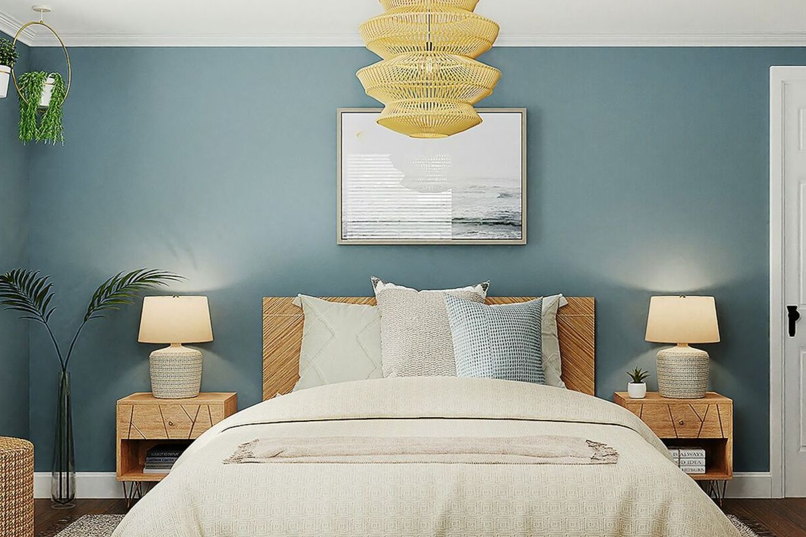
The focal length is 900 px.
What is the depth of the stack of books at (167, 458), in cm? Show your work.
Endpoints: (143, 471), (186, 444)
Real size ≈ 25.8 cm
Size in the image = √((186 − 143)² + (471 − 444)²) = 51 px
Distance = focal length × real size / size in the image = 900 × 25.8 / 51 = 455.3 cm
